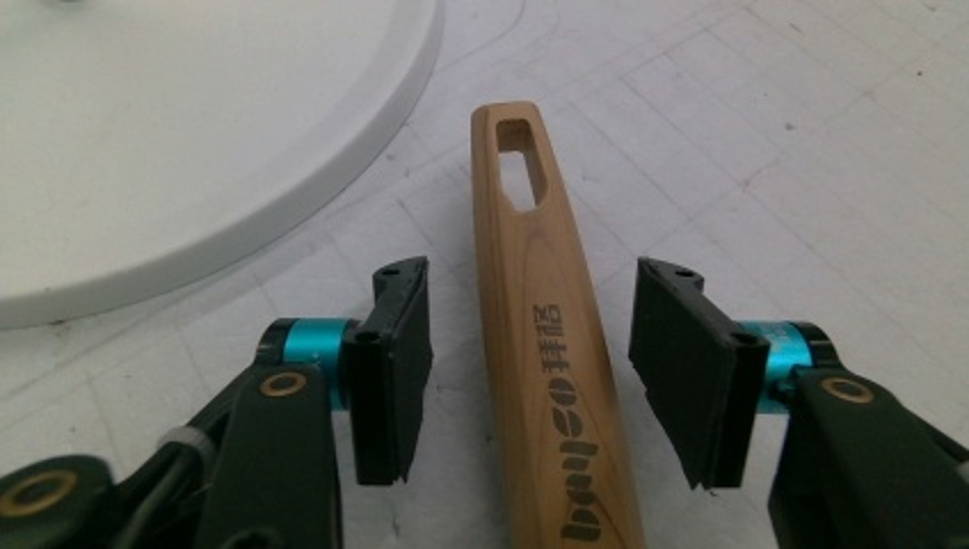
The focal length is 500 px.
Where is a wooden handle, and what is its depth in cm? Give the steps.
Position in the image: (545, 344)
Edges: (482, 338), (600, 321)
Span in the image = √((600 − 482)² + (338 − 321)²) = 119 px
Actual span ≈ 2.3 cm
Depth = focal length × actual span / span in the image = 500 × 2.3 / 119 = 9.7 cm
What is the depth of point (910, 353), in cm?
11.6
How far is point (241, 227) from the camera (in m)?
0.12
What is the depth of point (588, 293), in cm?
9.6
